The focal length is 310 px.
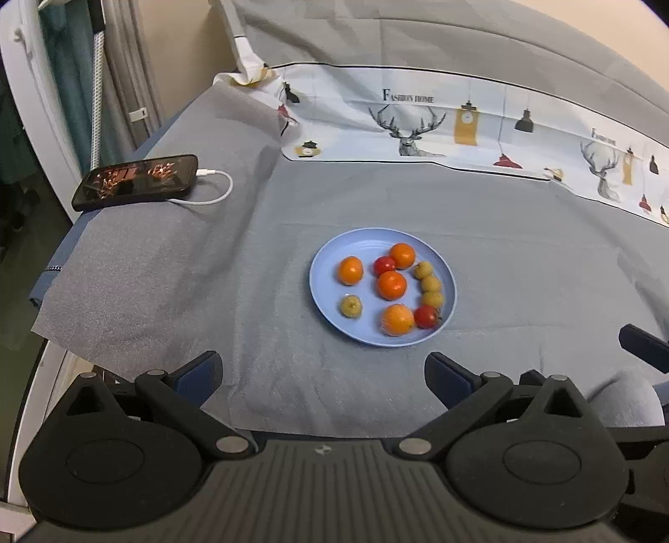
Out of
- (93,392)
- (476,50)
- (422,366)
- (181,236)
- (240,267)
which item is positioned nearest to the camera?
(93,392)

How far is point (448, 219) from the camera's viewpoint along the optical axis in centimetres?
50.9

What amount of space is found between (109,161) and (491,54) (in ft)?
3.308

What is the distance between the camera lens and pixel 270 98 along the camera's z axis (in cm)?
54.3

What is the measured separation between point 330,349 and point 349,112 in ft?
1.807

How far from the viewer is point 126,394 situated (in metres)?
0.081

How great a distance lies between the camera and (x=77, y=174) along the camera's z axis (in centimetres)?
71.6

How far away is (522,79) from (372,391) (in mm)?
765

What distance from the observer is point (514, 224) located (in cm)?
50.4

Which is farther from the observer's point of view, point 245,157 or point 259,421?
point 245,157

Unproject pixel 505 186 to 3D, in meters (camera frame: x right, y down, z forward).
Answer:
(0.389, -0.200, 0.574)

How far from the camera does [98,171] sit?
0.304 meters

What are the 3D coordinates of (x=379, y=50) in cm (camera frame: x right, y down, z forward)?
(11.6, -50.3, 54.2)

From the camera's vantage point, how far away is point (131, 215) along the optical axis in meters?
0.278

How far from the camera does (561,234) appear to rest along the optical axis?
19.30 inches

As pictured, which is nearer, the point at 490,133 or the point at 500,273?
the point at 500,273

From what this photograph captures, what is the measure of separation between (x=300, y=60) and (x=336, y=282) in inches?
20.34

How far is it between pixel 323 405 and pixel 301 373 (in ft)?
0.146

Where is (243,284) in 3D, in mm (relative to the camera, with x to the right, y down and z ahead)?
(-112, 7, 411)

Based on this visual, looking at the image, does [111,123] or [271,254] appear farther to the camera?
[111,123]

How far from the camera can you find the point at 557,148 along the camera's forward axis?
0.606 metres

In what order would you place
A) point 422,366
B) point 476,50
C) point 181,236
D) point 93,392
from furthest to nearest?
1. point 476,50
2. point 422,366
3. point 181,236
4. point 93,392

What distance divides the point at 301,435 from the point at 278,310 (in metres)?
0.156
